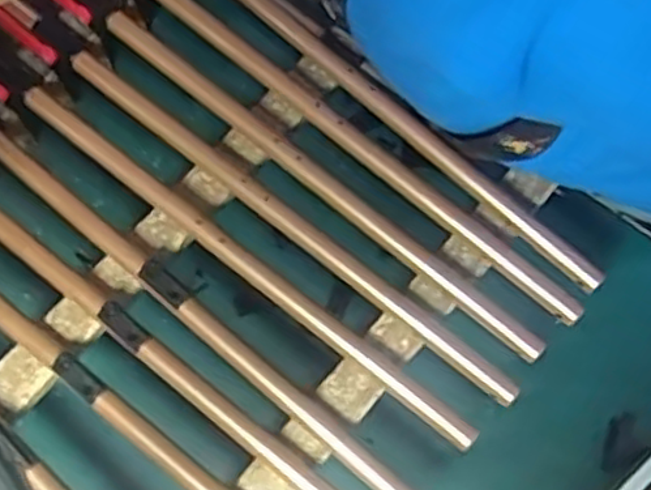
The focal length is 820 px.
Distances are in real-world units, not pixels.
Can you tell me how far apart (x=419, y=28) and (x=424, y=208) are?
0.164m

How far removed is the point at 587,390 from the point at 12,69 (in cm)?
46.2

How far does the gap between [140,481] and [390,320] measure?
0.202 m

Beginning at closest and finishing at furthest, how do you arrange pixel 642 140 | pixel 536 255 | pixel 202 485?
1. pixel 642 140
2. pixel 202 485
3. pixel 536 255

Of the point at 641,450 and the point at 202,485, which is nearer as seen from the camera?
the point at 202,485

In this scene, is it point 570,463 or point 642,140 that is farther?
point 570,463

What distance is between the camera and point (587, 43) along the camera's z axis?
1.057ft

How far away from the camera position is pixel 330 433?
517mm

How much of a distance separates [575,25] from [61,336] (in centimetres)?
36.3

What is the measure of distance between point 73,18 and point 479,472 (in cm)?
42.9

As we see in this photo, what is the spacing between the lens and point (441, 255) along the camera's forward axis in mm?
555

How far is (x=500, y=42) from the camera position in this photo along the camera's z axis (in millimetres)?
366

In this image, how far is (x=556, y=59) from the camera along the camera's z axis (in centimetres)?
34.8

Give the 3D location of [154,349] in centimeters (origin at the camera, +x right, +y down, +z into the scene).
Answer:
(-10.6, 6.5, 50.4)

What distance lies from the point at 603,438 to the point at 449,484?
0.111 m

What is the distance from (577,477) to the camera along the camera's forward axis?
0.572 metres

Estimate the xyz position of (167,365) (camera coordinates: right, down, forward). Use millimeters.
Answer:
(-98, 74, 506)

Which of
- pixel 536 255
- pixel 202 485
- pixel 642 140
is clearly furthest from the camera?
pixel 536 255

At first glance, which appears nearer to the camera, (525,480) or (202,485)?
(202,485)

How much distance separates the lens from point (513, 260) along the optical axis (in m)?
0.553

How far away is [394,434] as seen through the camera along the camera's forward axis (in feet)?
1.896

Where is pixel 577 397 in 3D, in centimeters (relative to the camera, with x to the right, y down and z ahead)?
(17.6, 10.7, 58.3)

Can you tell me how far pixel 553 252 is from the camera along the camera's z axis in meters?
0.554
